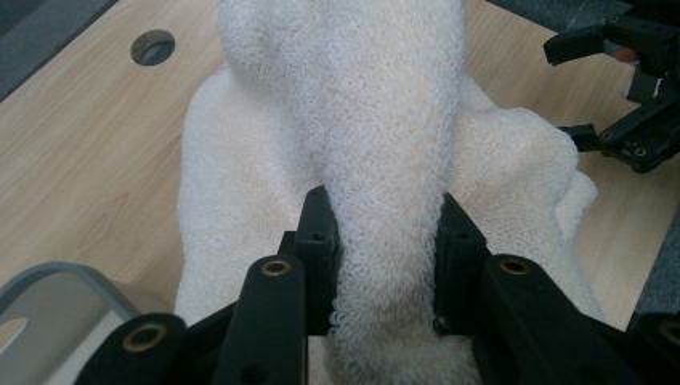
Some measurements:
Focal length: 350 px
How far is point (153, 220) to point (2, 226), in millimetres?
139 mm
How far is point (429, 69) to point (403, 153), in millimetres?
22 mm
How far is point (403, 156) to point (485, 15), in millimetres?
364 mm
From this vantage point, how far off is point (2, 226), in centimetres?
31.5 cm
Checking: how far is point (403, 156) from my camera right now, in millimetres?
85 mm
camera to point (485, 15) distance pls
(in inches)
14.5 in
